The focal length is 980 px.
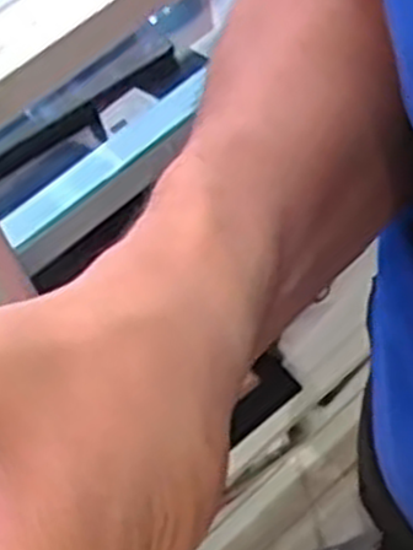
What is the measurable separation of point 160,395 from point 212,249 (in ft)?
0.161

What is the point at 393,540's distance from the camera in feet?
3.855

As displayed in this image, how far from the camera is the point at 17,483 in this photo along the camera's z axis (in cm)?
16.4

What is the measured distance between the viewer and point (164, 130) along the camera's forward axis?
0.593 m

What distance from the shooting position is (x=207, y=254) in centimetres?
22.2

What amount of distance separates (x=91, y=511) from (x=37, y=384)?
0.026 metres

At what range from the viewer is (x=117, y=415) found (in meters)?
0.177

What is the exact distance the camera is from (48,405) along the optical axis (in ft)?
0.570

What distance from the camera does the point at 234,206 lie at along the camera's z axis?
24.0 centimetres

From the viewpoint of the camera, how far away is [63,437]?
0.562 feet

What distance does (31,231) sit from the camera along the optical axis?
0.569 m

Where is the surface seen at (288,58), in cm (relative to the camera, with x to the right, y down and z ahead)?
(2.6, -7.0, 31.2)

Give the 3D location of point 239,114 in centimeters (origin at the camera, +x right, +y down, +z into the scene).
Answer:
(1.0, -4.7, 28.5)

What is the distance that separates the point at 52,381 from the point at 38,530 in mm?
29

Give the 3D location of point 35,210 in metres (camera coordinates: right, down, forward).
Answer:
(-0.100, -0.038, 0.576)
